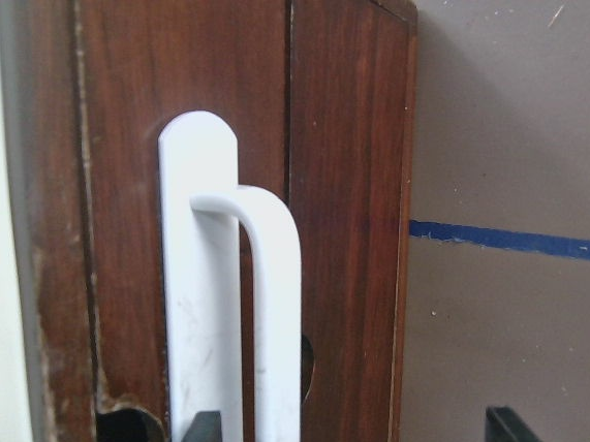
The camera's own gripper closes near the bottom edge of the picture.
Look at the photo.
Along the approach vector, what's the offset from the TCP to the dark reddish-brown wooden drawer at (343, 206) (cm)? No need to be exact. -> 6
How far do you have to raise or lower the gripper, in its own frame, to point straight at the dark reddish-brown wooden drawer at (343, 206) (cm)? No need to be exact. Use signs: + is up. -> 7
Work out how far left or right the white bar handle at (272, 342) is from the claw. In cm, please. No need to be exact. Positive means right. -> -2
